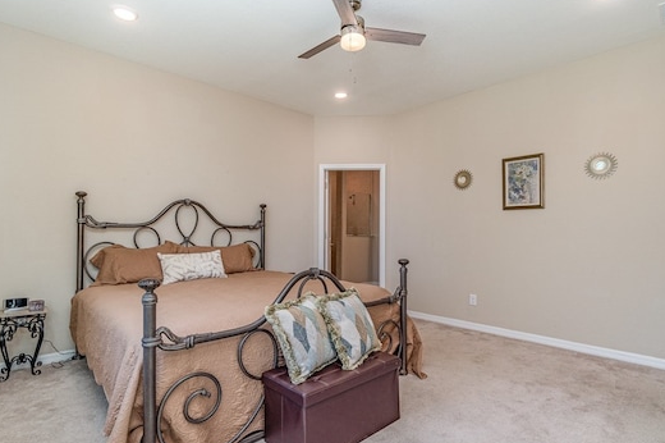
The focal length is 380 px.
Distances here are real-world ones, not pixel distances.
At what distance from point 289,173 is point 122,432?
12.5 ft

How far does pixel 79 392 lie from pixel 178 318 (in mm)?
1296

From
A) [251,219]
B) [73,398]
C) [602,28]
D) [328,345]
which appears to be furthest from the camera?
[251,219]

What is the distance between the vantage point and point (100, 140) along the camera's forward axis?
11.3 feet

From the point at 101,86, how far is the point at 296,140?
2304 mm

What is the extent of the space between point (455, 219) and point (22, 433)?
4.18 m

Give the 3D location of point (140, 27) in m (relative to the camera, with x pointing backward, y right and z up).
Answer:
(-3.04, -1.50, 1.51)

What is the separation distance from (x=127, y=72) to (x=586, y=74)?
167 inches

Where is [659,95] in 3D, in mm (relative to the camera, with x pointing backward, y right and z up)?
(-3173, 2668, 1023)

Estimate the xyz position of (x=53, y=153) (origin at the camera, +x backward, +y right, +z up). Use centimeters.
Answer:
(-319, -231, 56)

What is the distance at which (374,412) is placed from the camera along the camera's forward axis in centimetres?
207

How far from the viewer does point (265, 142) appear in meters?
4.79

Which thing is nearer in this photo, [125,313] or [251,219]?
[125,313]

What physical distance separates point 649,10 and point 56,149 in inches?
184

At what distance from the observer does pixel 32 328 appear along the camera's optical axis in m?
2.88

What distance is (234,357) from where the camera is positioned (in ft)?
6.31

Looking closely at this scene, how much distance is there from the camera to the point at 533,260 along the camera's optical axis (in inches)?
153

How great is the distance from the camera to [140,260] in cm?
332

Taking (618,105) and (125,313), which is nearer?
(125,313)

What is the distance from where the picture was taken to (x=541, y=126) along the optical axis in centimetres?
385

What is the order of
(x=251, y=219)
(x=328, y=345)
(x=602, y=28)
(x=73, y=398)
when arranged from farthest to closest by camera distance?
(x=251, y=219) → (x=602, y=28) → (x=73, y=398) → (x=328, y=345)

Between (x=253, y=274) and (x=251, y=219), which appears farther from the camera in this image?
(x=251, y=219)

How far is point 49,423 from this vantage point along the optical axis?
2.18 metres
